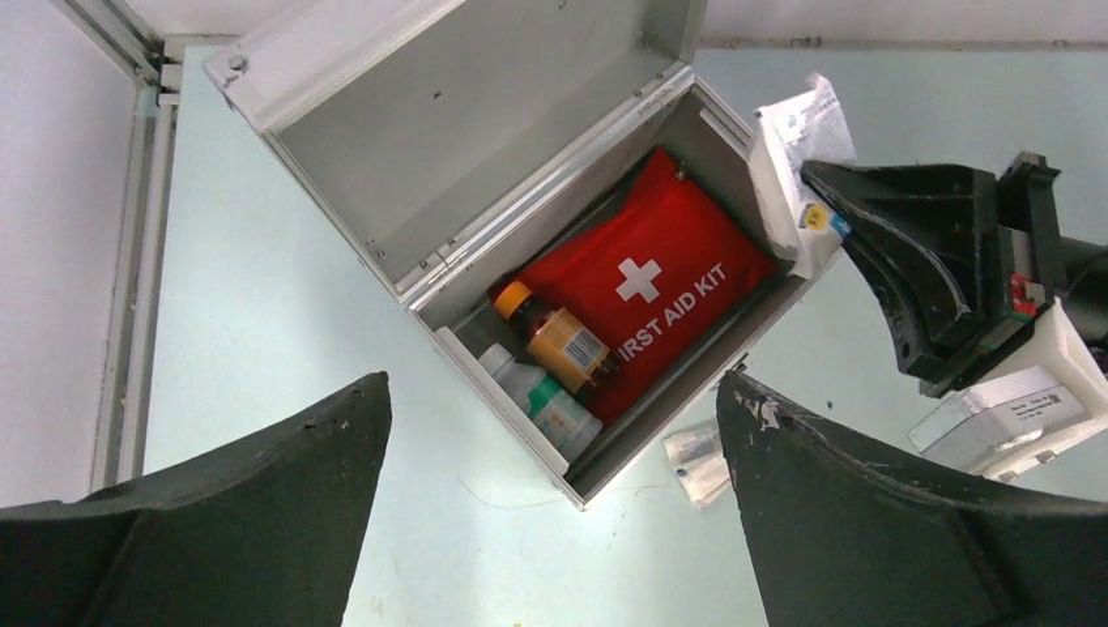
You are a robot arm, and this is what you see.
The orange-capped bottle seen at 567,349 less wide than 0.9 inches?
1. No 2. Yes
1. No
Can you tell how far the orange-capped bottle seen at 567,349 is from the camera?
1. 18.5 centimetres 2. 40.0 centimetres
2. 40.0 centimetres
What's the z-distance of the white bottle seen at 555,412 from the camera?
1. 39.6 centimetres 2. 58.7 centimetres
1. 39.6 centimetres
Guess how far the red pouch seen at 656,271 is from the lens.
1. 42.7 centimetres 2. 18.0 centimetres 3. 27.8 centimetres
1. 42.7 centimetres
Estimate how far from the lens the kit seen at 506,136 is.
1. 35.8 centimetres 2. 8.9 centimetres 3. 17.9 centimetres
1. 35.8 centimetres
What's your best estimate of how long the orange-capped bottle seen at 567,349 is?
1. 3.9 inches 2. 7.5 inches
1. 3.9 inches
